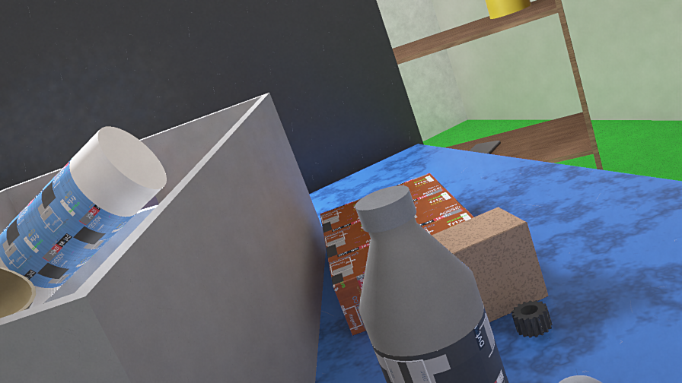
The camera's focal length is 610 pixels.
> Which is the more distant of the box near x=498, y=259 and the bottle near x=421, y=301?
The box
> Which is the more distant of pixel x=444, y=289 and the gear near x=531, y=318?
The gear near x=531, y=318
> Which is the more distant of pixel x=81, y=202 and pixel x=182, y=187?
Pixel x=81, y=202
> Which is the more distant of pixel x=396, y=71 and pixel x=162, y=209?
Pixel x=396, y=71
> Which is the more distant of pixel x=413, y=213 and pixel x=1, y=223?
Pixel x=1, y=223
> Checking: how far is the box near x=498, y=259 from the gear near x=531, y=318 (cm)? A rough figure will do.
About 6 centimeters
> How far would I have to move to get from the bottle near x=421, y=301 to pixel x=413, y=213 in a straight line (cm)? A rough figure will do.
About 4 centimeters
